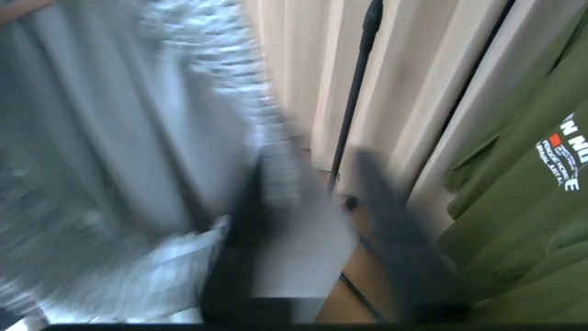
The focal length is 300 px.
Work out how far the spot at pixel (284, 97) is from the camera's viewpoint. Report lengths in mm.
1155 millimetres.
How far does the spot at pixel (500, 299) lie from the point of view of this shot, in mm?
423 millimetres.
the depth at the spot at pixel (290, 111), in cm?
121.2 centimetres.
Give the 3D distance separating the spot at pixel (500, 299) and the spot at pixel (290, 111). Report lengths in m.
0.938 metres.
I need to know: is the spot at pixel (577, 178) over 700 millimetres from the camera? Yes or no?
No.
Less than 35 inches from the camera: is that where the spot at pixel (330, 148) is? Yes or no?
No.
